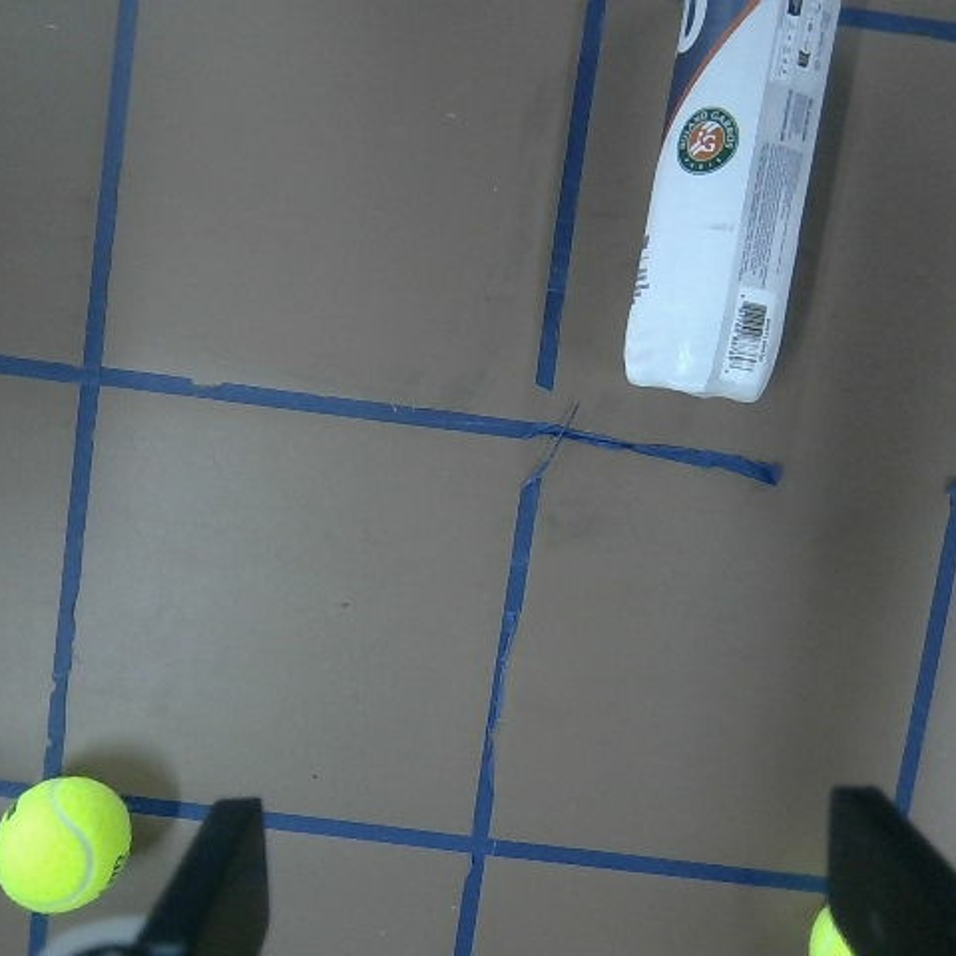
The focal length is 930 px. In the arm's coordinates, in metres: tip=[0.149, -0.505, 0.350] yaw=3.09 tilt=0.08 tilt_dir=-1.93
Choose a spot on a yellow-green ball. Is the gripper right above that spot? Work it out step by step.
Yellow-green ball: pixel (62, 841)
Spot straight below the gripper: (485, 565)
Error right in the image ≈ -0.217 m
Error up in the image ≈ -0.128 m
Image right, in the arm's axes = (cos(yaw), sin(yaw)) = (cos(3.09), sin(3.09)) = (-0.999, 0.052)
Image up, in the arm's axes = (-sin(yaw), cos(yaw)) = (-0.052, -0.999)
Move = error right × image right + error up × image up = -0.217 × (-0.999, 0.052) + (-0.128) × (-0.052, -0.999) = (0.223, 0.117) m
Target = tip + move = (0.149, -0.505) + (0.223, 0.117) = (0.372, -0.388) m
Length of the move = √(0.223² + 0.117²) = 0.252 m
Lined up (within 0.02 m)? 0.252 ≥ 0.02, so no
